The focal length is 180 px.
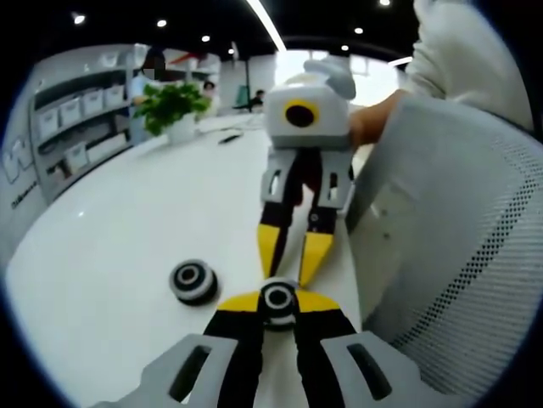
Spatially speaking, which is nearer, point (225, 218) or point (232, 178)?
point (225, 218)

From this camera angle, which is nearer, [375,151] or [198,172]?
[375,151]

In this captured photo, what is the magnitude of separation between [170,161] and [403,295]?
0.59 metres

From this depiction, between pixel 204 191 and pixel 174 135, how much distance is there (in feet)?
1.84

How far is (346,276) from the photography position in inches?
6.01

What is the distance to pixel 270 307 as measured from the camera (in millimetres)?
113

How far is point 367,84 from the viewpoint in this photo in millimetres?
3593

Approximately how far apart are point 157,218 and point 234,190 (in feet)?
0.44

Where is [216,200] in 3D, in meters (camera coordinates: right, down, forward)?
(-0.091, -0.013, 0.271)

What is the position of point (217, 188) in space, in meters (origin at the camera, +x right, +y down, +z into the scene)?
(-0.101, -0.036, 0.304)

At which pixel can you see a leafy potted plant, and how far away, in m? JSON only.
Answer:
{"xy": [174, 106], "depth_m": 0.561}

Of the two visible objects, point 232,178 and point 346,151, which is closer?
point 346,151

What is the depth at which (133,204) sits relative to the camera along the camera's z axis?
10.77 inches

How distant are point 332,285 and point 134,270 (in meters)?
0.21

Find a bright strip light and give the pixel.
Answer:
(267, 25)

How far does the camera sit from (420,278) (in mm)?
109

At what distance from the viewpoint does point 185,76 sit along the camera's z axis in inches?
99.32

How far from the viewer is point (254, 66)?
12.913 ft

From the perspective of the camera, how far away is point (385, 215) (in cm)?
18.5
